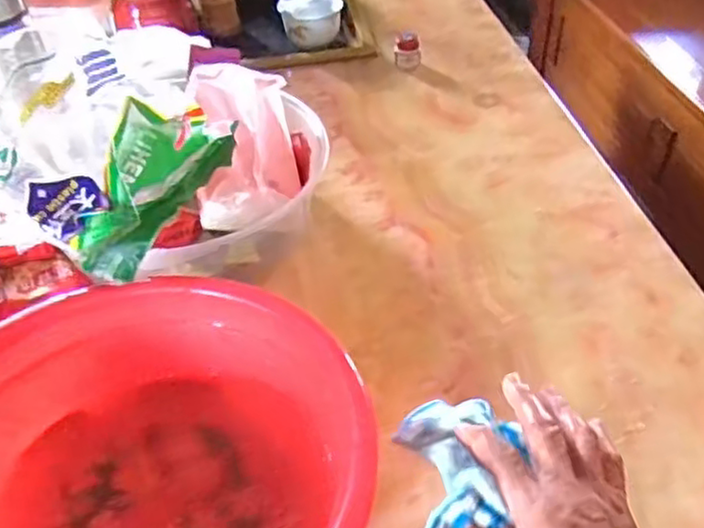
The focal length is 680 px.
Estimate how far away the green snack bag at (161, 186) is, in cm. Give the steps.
Opposite edges: (180, 117), (121, 282)
Physical size ≈ 14.4 cm
Apparent size = sqrt((180 - 121)^2 + (282 - 117)^2) = 175 px
Distance from the camera = focal length * physical size / apparent size = 680 * 14.4 / 175 = 56.0 cm
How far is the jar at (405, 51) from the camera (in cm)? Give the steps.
Opposite edges: (407, 31), (407, 70)
Physical size ≈ 5.3 cm
Apparent size = 70 - 31 = 39 px
Distance from the camera = focal length * physical size / apparent size = 680 * 5.3 / 39 = 92.4 cm
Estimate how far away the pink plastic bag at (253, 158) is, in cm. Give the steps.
Opposite edges: (227, 63), (245, 228)
Physical size ≈ 15.8 cm
Apparent size = sqrt((245 - 227)^2 + (228 - 63)^2) = 166 px
Distance from the camera = focal length * physical size / apparent size = 680 * 15.8 / 166 = 64.7 cm
